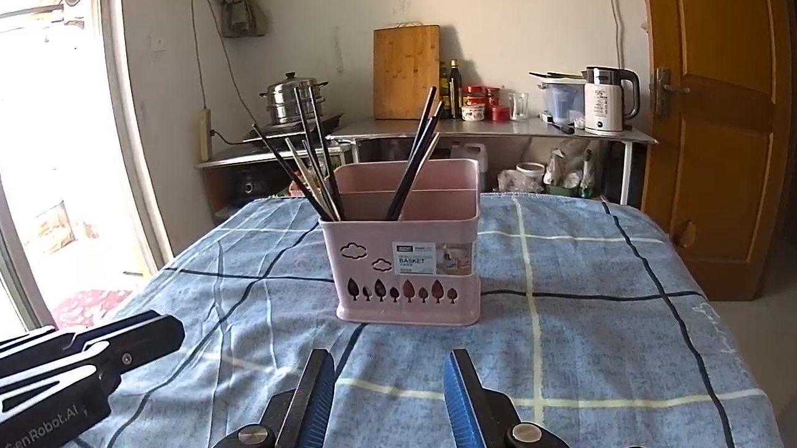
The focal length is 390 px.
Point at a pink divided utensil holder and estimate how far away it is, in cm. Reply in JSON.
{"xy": [407, 269], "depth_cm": 35.5}
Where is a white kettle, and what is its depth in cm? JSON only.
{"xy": [605, 95], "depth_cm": 103.5}
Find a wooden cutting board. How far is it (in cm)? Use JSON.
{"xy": [407, 52], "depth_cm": 151.9}
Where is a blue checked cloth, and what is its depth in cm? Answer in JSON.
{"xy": [605, 345], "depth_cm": 30.1}
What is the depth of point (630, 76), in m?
0.980
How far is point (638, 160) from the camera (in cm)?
122.5
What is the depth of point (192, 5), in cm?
128.0
